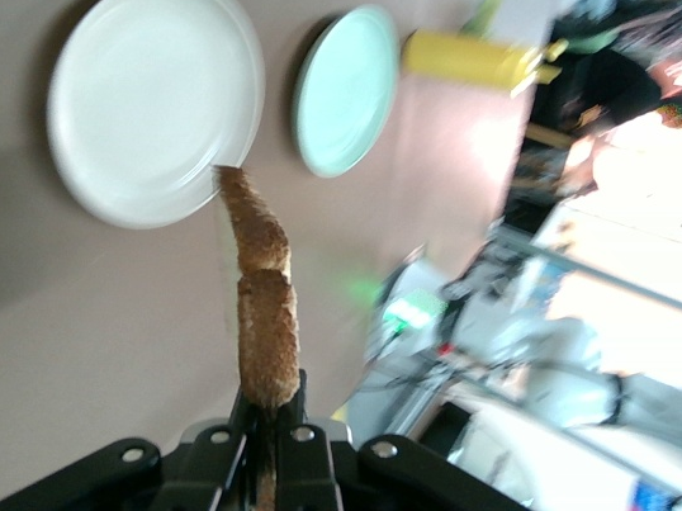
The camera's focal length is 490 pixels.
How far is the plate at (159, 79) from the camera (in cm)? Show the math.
Real size ≈ 20.5 cm
Opposite edges: (67, 187), (242, 12)
Size in pixels = √((242 − 67)² + (187 − 12)²) = 247 px
Depth = focal length × real size / size in pixels = 490 × 20.5 / 247 = 40.7 cm
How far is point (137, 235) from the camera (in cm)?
44.6
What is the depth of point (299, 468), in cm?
10.0
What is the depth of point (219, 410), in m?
0.660
